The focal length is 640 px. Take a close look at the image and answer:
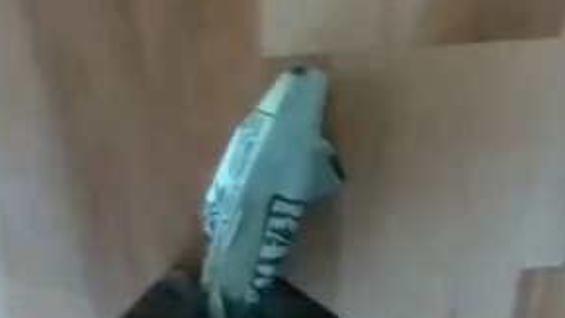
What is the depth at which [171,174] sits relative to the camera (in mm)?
96

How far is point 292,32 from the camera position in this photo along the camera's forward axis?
92 millimetres

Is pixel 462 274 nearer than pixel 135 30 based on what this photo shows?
No

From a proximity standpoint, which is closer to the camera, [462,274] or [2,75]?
[2,75]

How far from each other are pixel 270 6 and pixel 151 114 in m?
0.02

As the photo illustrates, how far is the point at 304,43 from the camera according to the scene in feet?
0.30

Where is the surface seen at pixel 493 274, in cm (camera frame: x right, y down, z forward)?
(3.4, 1.9, 11.2)

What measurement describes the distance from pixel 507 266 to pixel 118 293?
0.212 ft

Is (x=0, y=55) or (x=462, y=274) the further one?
(x=462, y=274)

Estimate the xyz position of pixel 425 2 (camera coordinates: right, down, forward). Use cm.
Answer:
(1.9, -2.2, 9.4)

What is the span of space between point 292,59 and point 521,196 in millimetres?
43

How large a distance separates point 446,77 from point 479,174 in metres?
0.02

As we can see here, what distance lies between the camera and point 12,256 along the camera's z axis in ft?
0.32

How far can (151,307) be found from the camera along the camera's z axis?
88mm

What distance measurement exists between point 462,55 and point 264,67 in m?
0.03

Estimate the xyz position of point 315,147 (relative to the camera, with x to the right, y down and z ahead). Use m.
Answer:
(0.004, -0.002, 0.095)

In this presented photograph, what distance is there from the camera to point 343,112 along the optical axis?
9.7 cm

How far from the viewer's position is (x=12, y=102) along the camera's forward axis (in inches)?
3.47

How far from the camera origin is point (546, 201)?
108 millimetres

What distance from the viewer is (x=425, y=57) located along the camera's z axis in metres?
0.10

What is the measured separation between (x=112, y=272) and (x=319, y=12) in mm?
51
